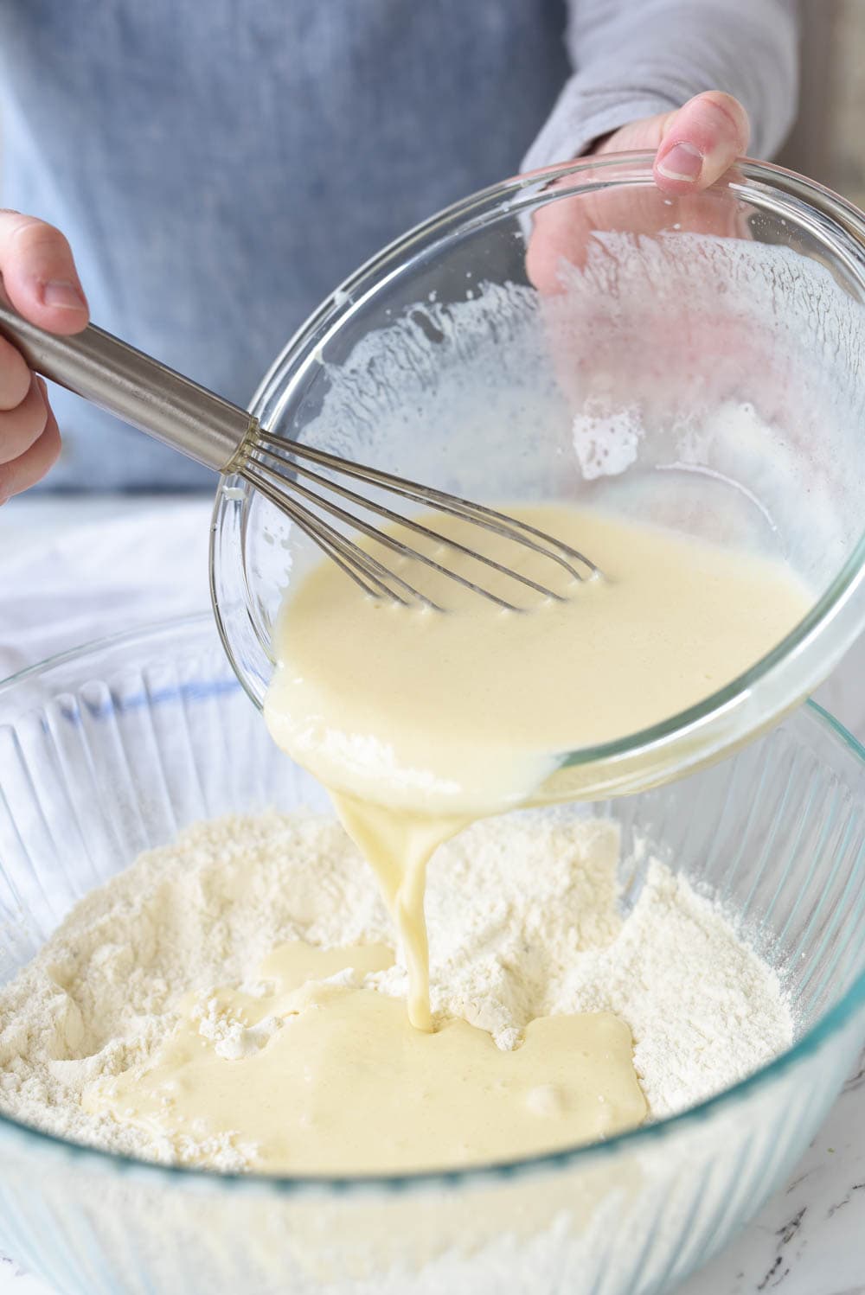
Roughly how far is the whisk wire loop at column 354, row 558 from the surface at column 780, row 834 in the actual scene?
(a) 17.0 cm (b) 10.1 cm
(a) 17.0 cm
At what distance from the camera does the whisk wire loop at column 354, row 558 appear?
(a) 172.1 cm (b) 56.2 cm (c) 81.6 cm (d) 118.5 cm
(b) 56.2 cm
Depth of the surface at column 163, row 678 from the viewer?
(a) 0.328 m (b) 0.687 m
(b) 0.687 m
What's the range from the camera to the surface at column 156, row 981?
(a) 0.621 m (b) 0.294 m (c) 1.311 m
(a) 0.621 m
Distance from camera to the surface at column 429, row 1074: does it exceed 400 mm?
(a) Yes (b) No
(a) Yes
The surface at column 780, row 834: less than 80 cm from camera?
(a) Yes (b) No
(a) Yes
